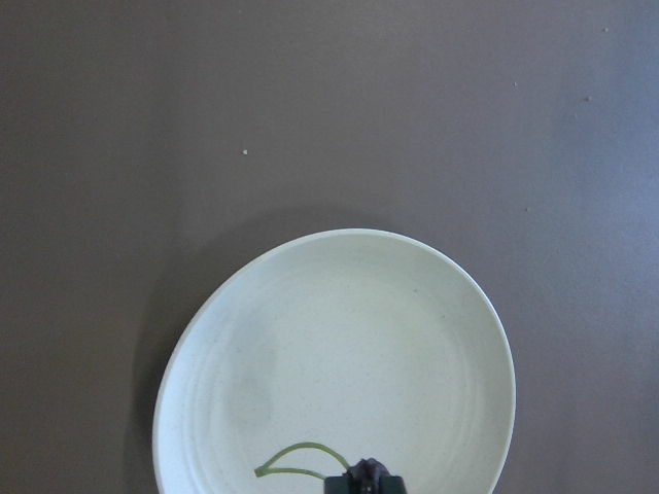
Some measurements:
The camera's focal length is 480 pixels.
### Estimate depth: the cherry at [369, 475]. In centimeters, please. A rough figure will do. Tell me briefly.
The distance from the camera to the cherry at [369, 475] is 15 centimeters.

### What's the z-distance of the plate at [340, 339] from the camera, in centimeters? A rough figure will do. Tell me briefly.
The plate at [340, 339] lies at roughly 29 centimeters from the camera.

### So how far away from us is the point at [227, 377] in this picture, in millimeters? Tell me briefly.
Relative to the camera, the point at [227, 377] sits at a depth of 264 millimeters.

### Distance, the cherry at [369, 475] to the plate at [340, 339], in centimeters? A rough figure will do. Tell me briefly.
From the cherry at [369, 475] to the plate at [340, 339] it is 14 centimeters.

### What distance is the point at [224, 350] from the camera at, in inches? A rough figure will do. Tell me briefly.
Seen from the camera, the point at [224, 350] lies at a depth of 10 inches.

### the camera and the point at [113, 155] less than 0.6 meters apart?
Yep.

